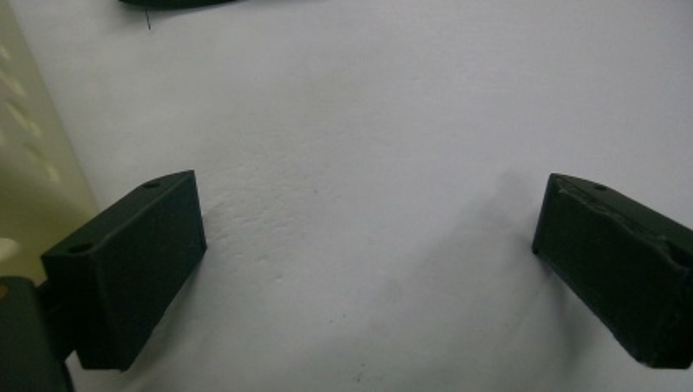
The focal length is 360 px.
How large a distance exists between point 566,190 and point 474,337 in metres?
0.041

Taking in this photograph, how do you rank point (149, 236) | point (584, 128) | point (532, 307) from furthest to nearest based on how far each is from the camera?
point (584, 128)
point (532, 307)
point (149, 236)

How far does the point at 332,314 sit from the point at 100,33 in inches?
5.05

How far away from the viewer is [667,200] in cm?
10.7

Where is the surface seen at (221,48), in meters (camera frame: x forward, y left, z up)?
(0.126, 0.044, 0.053)

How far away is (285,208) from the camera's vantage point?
0.329 feet

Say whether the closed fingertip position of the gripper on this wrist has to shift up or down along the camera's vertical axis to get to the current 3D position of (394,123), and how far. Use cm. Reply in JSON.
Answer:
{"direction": "up", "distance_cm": 3.0}

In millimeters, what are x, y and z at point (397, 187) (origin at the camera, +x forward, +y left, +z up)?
(105, -16, 2)

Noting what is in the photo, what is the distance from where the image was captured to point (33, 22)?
127mm

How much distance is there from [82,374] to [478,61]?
0.479ft

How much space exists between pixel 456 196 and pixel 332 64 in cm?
6.3

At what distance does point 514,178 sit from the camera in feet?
0.353

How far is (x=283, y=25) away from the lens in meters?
0.132

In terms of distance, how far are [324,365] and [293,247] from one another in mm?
30

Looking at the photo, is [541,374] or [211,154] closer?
[541,374]

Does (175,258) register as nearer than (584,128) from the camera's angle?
Yes

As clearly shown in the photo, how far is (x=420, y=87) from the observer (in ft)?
0.399

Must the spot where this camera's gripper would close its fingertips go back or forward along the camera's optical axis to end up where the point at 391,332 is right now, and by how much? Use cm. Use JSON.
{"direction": "back", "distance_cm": 2.5}

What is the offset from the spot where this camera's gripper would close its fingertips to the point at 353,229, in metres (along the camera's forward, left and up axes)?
(-0.014, 0.008, -0.003)

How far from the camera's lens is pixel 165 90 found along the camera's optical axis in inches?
4.59

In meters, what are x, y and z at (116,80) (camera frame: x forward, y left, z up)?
(0.117, 0.076, 0.038)

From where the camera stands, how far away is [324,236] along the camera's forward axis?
97 mm

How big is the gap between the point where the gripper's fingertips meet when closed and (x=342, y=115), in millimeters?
35

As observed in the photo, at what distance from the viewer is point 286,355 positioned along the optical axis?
0.084 metres

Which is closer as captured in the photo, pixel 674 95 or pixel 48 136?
pixel 48 136

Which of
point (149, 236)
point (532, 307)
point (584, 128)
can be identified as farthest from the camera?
point (584, 128)

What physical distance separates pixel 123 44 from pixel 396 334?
13.2 cm
